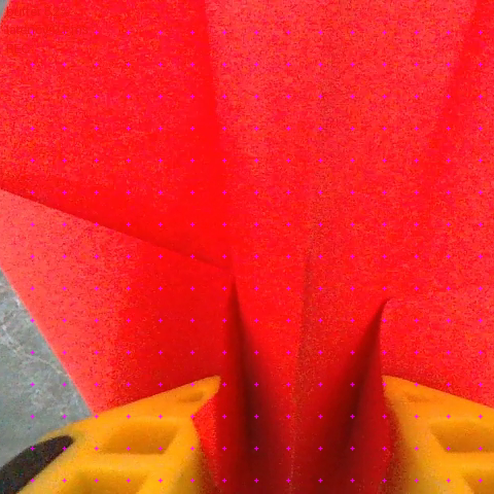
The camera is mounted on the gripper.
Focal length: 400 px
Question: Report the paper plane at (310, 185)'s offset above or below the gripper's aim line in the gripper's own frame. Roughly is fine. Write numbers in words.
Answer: five centimetres up

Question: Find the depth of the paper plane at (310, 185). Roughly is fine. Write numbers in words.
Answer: seven centimetres

